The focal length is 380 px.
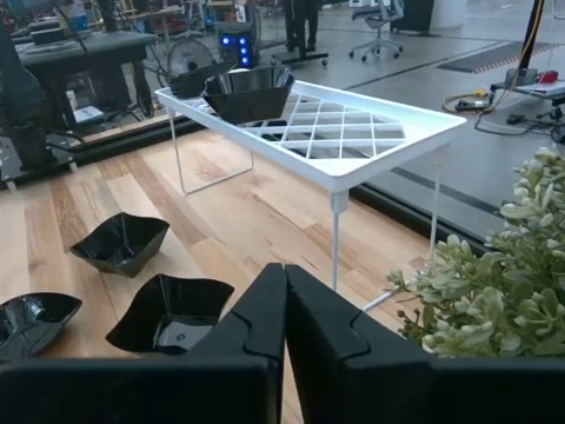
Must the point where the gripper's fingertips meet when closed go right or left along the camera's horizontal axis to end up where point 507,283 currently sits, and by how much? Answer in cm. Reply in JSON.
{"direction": "right", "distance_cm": 8.1}

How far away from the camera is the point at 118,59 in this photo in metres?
1.170

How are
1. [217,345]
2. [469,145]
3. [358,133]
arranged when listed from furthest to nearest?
[469,145], [358,133], [217,345]

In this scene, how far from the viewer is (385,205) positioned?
0.484 m

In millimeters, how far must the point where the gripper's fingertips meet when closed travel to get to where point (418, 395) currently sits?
73

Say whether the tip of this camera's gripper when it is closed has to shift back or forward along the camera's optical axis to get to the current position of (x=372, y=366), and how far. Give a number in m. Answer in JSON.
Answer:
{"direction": "back", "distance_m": 0.058}

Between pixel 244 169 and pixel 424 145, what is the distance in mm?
378

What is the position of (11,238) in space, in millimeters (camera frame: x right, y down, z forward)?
(-363, 35, 477)

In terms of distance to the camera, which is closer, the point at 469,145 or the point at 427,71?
the point at 469,145

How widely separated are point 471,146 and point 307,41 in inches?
93.27

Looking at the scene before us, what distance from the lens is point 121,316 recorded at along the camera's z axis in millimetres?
363

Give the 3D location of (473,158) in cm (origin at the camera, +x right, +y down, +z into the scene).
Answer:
(102.0, -28.8, 214.4)

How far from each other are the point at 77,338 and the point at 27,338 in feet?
0.137

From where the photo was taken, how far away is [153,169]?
0.642 metres

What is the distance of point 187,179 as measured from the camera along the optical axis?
60.2cm

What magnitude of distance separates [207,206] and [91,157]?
0.999 feet

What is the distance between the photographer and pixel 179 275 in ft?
1.353

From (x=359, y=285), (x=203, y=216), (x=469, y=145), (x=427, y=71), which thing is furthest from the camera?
(x=427, y=71)

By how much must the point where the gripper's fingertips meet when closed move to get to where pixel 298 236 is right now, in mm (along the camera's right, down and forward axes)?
(17, 10, 357)

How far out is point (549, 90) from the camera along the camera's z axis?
257.9 centimetres

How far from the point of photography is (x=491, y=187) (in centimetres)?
188.0

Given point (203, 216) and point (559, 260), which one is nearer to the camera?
point (559, 260)

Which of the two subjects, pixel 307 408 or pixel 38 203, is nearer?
pixel 307 408

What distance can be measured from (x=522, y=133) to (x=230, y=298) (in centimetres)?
254.1

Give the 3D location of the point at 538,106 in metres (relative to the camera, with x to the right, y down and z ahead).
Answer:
(1.702, -0.705, 2.701)

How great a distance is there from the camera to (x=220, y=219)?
500 millimetres

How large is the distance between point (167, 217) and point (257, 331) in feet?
1.542
